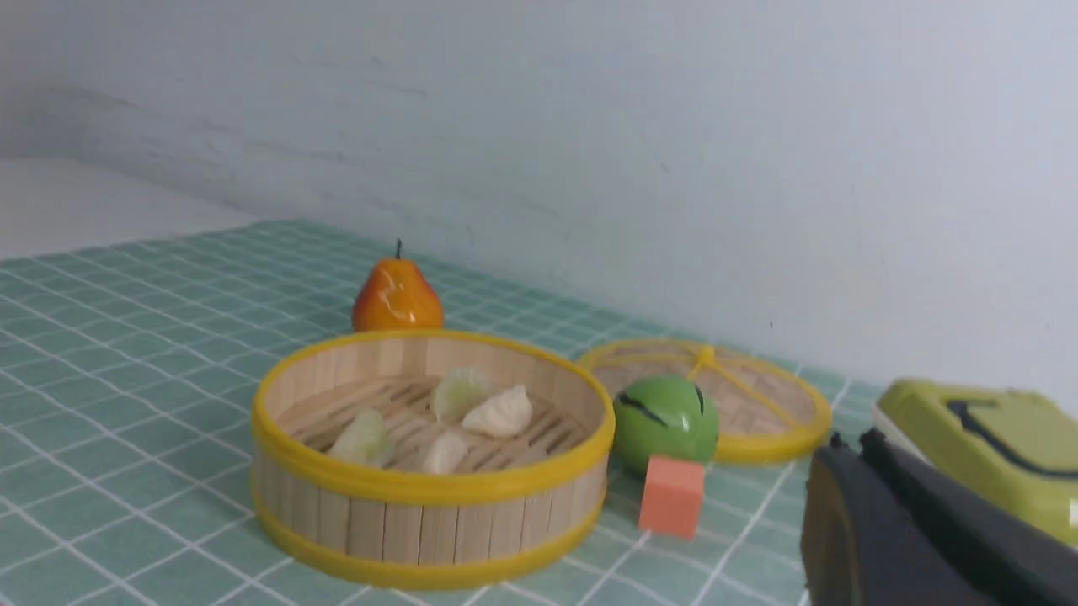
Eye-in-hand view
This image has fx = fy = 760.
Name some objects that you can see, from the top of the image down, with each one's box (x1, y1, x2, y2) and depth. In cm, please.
- orange pear: [352, 239, 444, 332], 66.6 cm
- round bamboo steamer basket: [251, 330, 614, 590], 40.9 cm
- round bamboo steamer basket: [579, 338, 832, 465], 60.2 cm
- white dumpling: [430, 369, 493, 423], 56.0 cm
- green round fruit: [613, 375, 719, 475], 51.5 cm
- green box: [873, 380, 1078, 546], 44.7 cm
- white dumpling: [462, 385, 533, 438], 52.0 cm
- white dumpling: [328, 409, 395, 468], 46.8 cm
- white dumpling: [422, 432, 468, 476], 49.7 cm
- orange block: [638, 455, 706, 540], 47.9 cm

